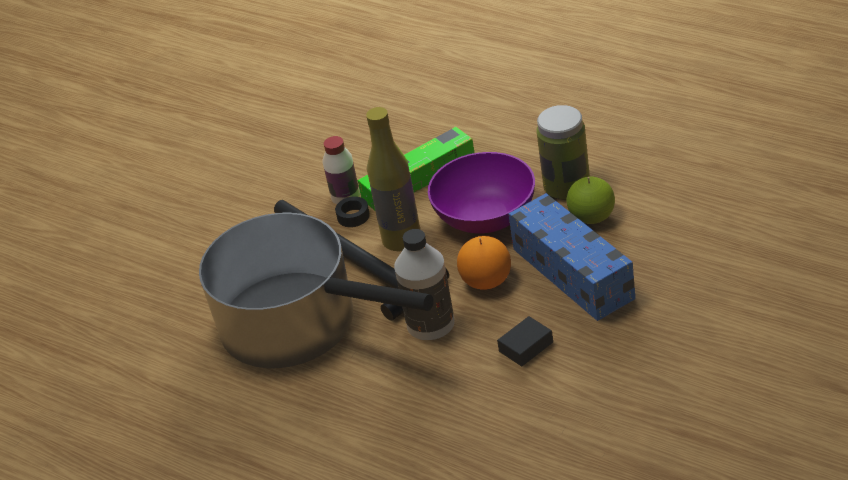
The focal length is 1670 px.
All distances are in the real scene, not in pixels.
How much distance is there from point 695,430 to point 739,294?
256 millimetres

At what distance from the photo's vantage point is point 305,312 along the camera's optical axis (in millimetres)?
2247

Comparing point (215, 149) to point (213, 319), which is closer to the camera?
point (213, 319)

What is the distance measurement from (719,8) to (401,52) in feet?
1.777

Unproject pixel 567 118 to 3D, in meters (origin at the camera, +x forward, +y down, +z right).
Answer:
(2.420, -0.176, 0.208)

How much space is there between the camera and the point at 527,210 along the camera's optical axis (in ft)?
7.774

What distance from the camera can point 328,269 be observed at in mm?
2406

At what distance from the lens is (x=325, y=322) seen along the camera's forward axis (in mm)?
2282

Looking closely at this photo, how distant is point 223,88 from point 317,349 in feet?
2.307

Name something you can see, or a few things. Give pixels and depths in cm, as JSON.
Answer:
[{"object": "bottle", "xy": [390, 183], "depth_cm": 236.7}]

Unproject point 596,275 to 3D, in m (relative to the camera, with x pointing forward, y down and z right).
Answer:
(2.247, 0.048, 0.233)

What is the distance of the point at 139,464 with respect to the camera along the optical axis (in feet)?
7.219

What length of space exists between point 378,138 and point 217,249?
0.908ft

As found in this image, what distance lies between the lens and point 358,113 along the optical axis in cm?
272.6

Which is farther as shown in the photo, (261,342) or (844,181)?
(844,181)

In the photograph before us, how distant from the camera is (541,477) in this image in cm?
208.5

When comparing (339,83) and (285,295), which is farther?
(339,83)

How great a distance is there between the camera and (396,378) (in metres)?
2.253
